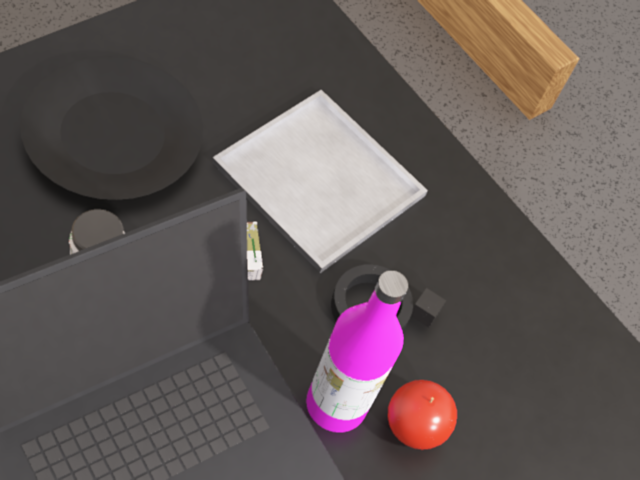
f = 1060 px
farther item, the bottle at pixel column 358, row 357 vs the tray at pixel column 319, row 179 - the tray
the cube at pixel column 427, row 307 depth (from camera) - 1.38 metres
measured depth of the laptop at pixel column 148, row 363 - 1.28 metres
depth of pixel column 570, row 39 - 2.92 metres
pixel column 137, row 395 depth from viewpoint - 1.26 metres
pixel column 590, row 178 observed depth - 2.67 metres
